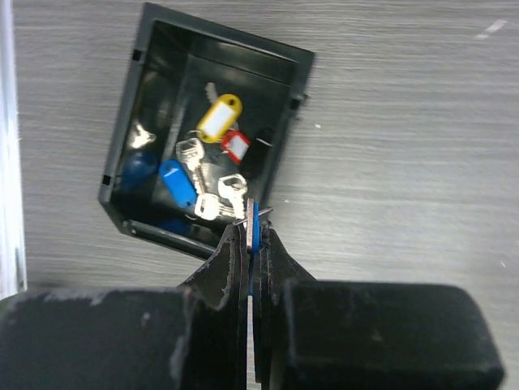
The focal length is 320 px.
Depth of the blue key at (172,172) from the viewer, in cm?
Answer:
29.4 cm
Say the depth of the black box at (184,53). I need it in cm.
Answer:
26.9 cm
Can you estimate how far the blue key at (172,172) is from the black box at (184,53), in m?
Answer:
0.104 m
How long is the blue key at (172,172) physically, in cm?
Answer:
4.8 cm
